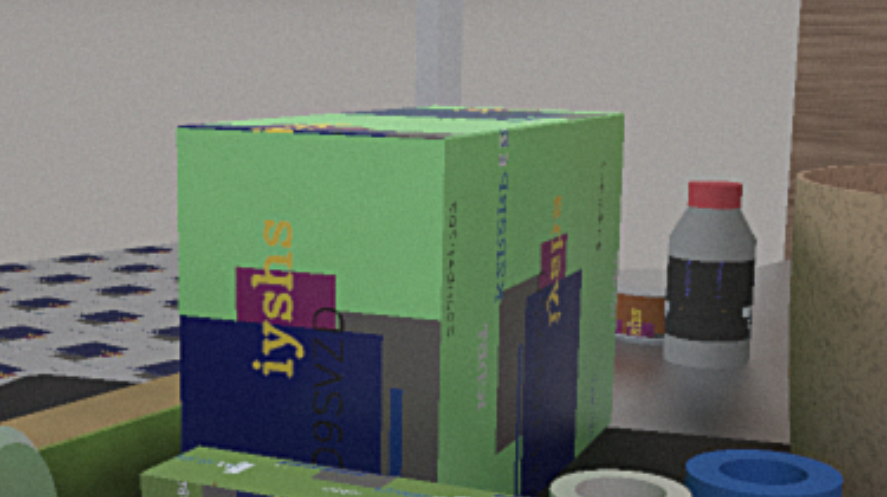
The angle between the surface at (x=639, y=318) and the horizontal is 90 degrees.
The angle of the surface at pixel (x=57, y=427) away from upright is 89 degrees.
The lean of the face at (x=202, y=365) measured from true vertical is 0 degrees.
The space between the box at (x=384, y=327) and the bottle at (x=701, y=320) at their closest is 0.149 meters.
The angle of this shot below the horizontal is 8 degrees.
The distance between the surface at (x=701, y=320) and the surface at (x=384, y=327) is 0.377 meters.
